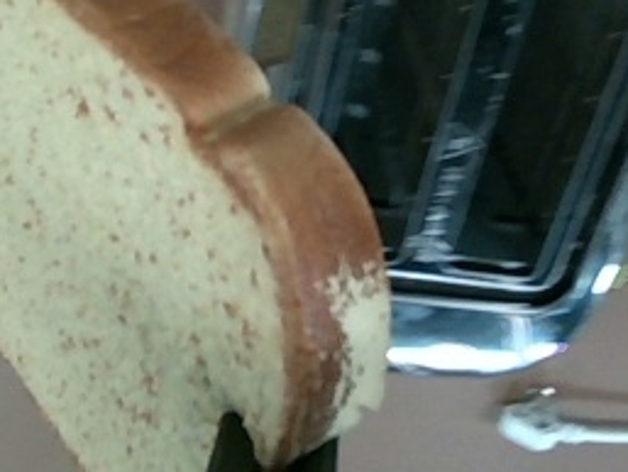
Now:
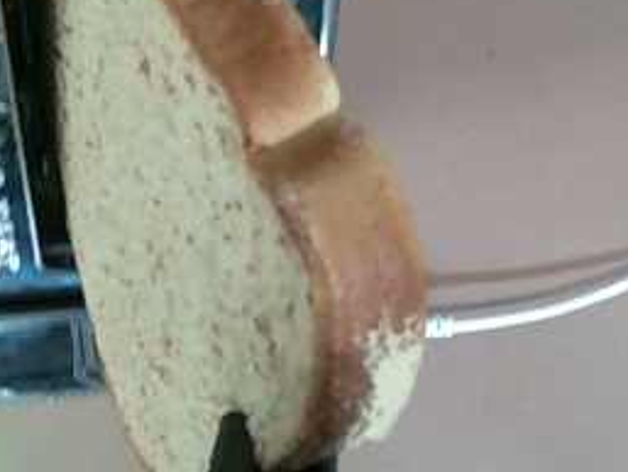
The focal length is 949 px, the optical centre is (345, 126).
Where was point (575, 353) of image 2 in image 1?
out of view
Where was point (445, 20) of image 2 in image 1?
out of view
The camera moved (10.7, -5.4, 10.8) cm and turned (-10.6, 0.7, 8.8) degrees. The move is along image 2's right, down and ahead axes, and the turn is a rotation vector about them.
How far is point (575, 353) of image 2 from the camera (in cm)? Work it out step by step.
Same point in image 1: out of view, so can't triangulate
Estimated depth ≈ 61.4 cm
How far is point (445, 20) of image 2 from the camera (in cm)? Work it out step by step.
Same point in image 1: out of view, so can't triangulate
Estimated depth ≈ 43.2 cm
